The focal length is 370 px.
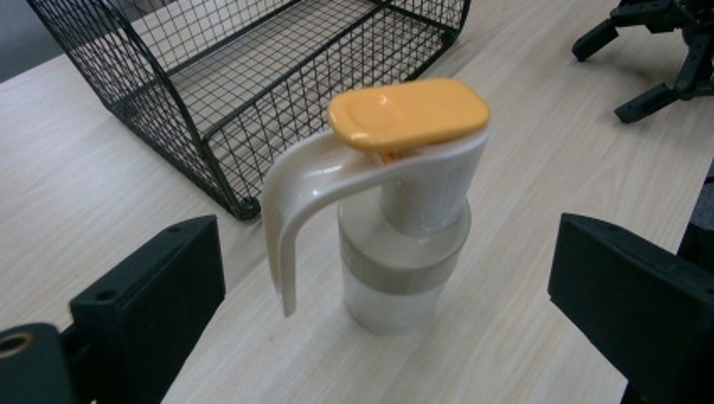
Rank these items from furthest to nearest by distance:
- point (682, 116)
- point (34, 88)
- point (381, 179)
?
point (34, 88), point (682, 116), point (381, 179)

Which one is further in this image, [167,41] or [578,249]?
[167,41]

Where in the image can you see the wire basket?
(253, 93)

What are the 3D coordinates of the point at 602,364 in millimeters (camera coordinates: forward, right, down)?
(223, 150, 100)

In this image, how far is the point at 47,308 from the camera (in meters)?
0.25

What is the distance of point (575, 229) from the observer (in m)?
0.09

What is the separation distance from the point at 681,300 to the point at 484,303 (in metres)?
0.19

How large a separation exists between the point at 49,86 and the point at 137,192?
0.20 meters

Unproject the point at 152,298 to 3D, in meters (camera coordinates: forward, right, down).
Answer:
(0.066, -0.037, 0.018)

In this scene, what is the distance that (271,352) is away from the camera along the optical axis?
23.2 cm

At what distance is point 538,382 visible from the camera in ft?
0.71

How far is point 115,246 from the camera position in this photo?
274mm

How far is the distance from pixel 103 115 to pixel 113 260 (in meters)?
0.17

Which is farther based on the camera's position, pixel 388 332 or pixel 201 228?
pixel 388 332

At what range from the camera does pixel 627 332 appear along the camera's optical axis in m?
0.07

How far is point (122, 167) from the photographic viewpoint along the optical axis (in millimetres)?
317

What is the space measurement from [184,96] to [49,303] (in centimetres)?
21.2

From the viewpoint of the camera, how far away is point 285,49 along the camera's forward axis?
1.316 ft
